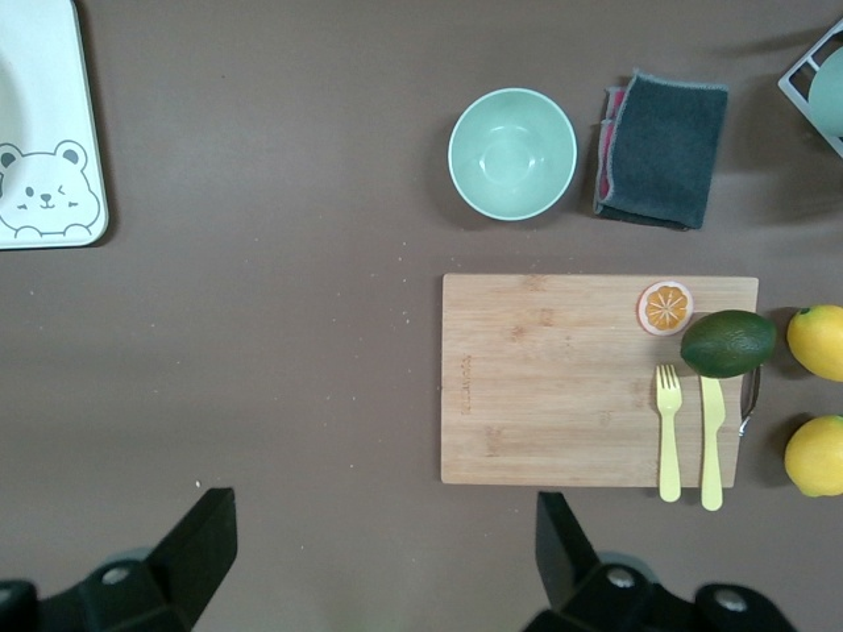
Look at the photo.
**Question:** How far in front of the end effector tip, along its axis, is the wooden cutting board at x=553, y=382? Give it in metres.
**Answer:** 0.383 meters

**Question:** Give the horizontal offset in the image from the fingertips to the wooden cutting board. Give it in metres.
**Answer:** right by 0.154 meters

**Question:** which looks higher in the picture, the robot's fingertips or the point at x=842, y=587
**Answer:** the robot's fingertips

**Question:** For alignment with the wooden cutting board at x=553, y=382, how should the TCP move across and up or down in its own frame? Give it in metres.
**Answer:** right by 0.154 meters / down by 0.055 meters

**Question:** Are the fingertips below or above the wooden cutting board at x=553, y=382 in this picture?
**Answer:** below

